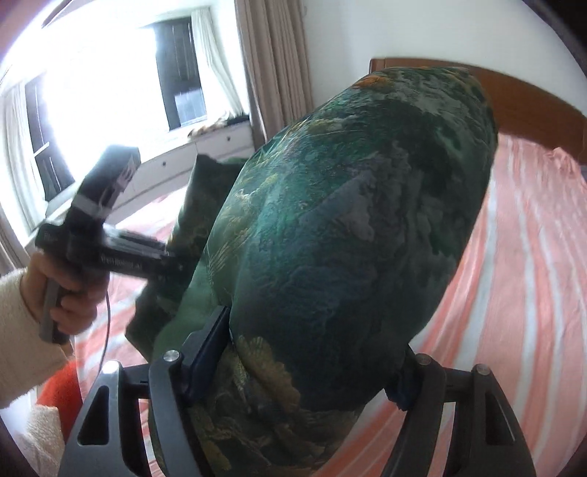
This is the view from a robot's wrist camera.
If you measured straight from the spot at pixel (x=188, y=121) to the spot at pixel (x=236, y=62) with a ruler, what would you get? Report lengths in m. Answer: The distance of the spot at pixel (x=188, y=121) from the spot at pixel (x=236, y=62) is about 0.92m.
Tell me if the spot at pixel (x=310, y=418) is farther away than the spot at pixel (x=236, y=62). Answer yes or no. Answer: No.
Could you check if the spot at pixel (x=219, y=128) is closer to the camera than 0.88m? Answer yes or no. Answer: No.
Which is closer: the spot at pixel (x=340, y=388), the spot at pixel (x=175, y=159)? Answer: From the camera's viewpoint, the closer of the spot at pixel (x=340, y=388) and the spot at pixel (x=175, y=159) is the spot at pixel (x=340, y=388).
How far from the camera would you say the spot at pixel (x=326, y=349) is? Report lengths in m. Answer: The depth at the spot at pixel (x=326, y=349) is 0.07m.
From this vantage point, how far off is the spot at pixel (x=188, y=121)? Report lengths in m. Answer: The z-distance from the camera to the spot at pixel (x=188, y=121) is 2.07m.
